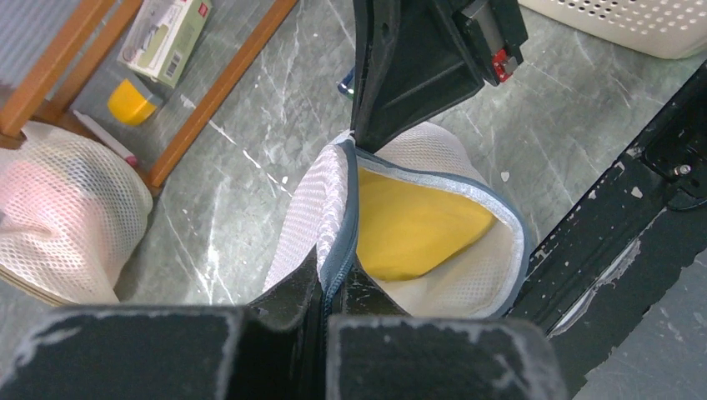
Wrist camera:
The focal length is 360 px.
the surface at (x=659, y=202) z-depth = 36.0 centimeters
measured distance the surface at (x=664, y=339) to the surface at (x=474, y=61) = 36.0 centimeters
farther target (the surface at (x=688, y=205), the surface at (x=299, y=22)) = the surface at (x=299, y=22)
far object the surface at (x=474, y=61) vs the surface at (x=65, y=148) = the surface at (x=65, y=148)
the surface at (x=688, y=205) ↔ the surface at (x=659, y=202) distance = 2.3 centimeters
